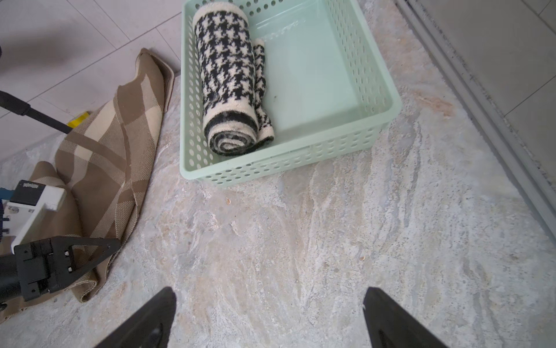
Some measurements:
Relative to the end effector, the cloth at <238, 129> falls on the left.
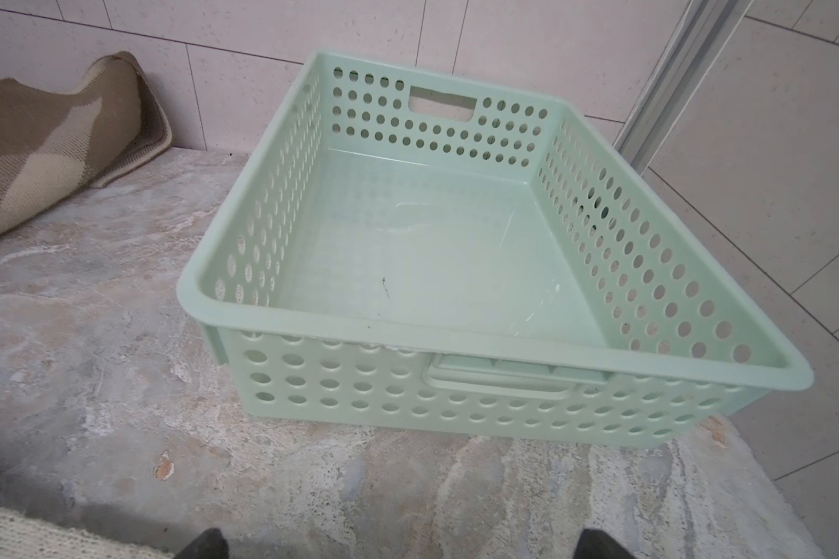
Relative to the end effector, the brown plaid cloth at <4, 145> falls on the left.
